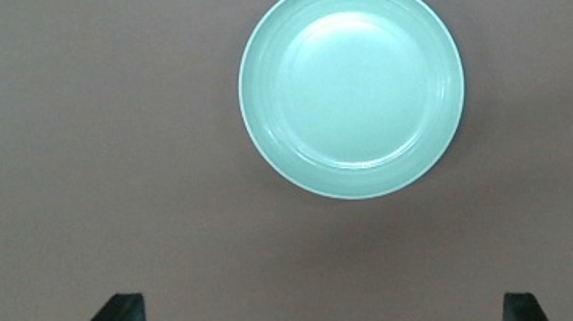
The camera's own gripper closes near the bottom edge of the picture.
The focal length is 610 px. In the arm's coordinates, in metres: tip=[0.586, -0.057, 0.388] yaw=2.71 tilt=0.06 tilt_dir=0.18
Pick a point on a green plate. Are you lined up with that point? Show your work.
Green plate: pixel (352, 88)
Spot straight below the gripper: (372, 95)
Error right in the picture ≈ -0.019 m
Error up in the picture ≈ 0.007 m
Picture right, in the arm's axes = (cos(yaw), sin(yaw)) = (cos(2.71), sin(2.71)) = (-0.908, 0.418)
Picture up, in the arm's axes = (-sin(yaw), cos(yaw)) = (-0.418, -0.908)
Move = error right * picture right + error up * picture up = -0.019 * (-0.908, 0.418) + 0.007 * (-0.418, -0.908) = (0.014, -0.014) m
Goal = tip + move = (0.586, -0.057) + (0.014, -0.014) = (0.600, -0.071) m
Length of the move = sqrt(0.014^2 + (-0.014)^2) = 0.01980 m
Lined up (within 0.02 m)? 0.01980 < 0.02, so yes
